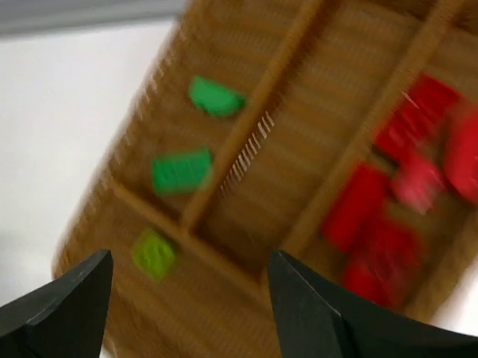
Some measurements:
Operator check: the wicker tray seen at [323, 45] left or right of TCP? That's right.
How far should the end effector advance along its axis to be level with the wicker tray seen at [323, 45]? It's 9.5 in.
